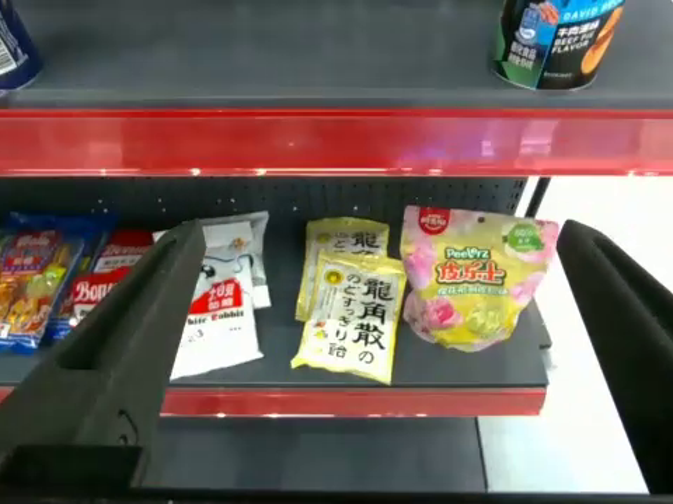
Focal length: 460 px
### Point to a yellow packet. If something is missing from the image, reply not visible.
[352, 303]

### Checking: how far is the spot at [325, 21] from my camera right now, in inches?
About 13.3 in

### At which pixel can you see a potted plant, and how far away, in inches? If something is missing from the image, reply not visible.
not visible

